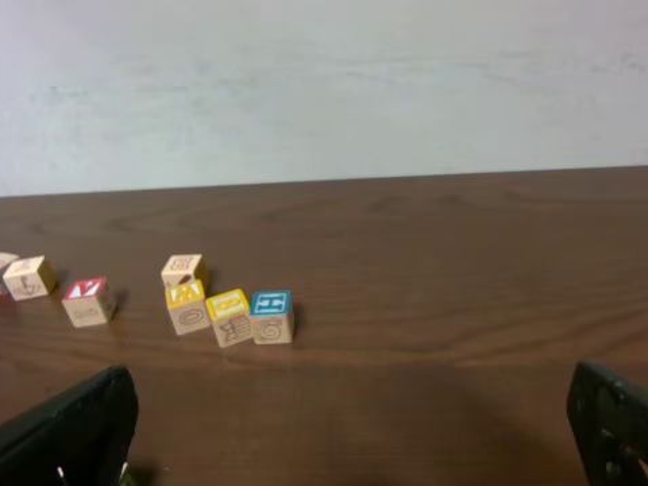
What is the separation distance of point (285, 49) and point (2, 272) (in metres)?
0.382

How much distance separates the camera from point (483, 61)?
0.512 m

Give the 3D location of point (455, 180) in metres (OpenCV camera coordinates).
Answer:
(0.174, -0.083, 0.572)

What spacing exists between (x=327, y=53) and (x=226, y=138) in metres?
0.173

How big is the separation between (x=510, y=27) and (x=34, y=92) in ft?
1.979

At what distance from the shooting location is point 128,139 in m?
0.602

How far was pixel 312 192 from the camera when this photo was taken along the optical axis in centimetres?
58.1

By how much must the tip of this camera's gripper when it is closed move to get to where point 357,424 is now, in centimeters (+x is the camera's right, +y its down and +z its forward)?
(1.7, 8.1, 18.2)

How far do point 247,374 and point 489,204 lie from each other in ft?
1.124

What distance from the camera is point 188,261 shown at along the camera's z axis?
1.323 feet

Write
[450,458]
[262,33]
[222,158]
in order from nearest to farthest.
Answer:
[450,458]
[262,33]
[222,158]

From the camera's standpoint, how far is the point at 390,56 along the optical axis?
20.36 inches

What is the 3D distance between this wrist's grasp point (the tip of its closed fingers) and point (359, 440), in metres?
0.194

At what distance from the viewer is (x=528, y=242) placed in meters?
0.433

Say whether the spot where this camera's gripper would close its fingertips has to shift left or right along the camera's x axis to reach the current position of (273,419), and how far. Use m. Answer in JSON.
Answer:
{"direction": "left", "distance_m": 0.037}

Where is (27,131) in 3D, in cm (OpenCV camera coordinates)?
(-40.5, -15.3, 61.3)

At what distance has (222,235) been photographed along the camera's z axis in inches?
19.78

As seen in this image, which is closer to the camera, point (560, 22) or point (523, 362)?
point (523, 362)

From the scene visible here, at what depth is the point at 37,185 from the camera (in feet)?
2.148

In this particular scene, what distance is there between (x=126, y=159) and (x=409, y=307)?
0.459 metres

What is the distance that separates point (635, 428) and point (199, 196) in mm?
581

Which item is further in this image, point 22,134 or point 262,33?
point 22,134

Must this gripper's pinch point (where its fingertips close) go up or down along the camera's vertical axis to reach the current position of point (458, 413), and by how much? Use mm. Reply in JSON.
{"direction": "down", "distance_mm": 75}

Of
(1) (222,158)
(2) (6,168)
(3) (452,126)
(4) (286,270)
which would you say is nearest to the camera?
(4) (286,270)

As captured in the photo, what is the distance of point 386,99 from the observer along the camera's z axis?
54.2 cm

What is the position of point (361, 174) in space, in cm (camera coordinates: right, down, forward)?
(5.1, -9.3, 59.5)

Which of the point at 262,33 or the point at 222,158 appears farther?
the point at 222,158
